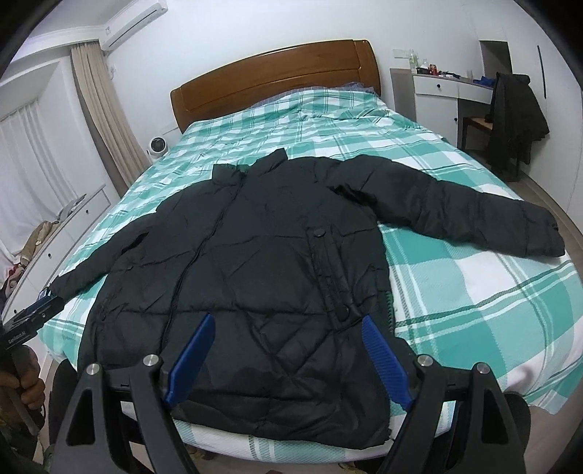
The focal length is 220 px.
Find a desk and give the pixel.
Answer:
(452, 88)

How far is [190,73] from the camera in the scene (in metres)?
1.411

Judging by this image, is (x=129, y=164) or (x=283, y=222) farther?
(x=129, y=164)

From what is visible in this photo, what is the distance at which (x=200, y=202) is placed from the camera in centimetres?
48.2

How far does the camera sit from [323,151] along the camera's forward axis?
2.050ft

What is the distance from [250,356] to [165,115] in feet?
7.964

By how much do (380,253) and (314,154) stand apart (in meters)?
0.500

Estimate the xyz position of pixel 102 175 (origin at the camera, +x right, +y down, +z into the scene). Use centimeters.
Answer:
(-193.8, -78.5, 163.8)

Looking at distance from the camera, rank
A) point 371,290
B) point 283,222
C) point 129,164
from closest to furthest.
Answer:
point 371,290
point 283,222
point 129,164

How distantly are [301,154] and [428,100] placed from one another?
1303 mm

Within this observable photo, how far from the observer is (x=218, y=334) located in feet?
0.651

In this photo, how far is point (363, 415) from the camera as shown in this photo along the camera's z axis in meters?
0.122

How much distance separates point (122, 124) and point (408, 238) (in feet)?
8.967

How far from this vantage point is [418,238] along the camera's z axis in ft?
0.917

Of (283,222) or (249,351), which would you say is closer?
(249,351)

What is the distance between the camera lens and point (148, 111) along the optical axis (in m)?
1.648

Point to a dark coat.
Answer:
(514, 117)

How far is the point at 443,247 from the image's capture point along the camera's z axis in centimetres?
25.8

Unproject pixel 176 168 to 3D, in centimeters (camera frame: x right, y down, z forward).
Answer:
(-56.2, -41.3, 98.0)
